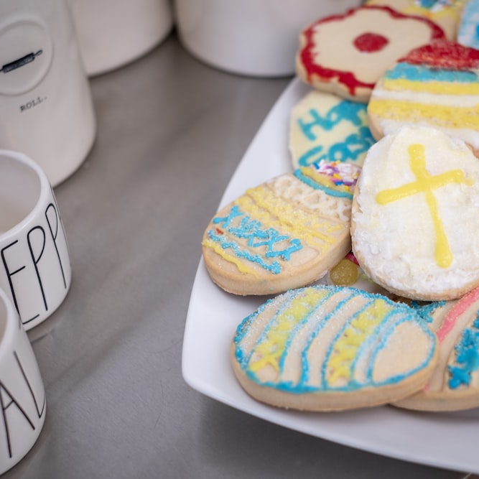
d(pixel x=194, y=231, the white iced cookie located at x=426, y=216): 12.9 cm.
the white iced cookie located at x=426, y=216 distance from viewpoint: 41.7 cm.
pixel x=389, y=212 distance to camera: 41.7 cm.
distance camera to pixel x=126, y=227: 49.3 cm.
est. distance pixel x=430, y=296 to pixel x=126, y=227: 16.9 cm.
